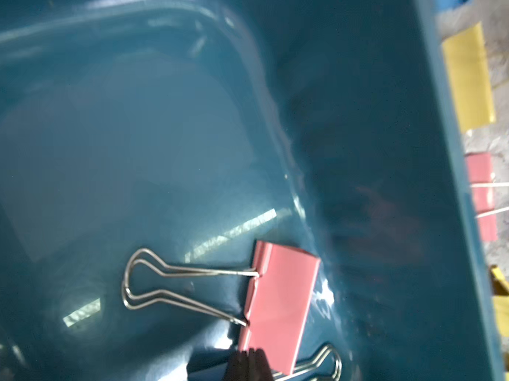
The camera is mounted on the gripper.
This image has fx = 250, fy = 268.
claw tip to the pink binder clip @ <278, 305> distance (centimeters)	2
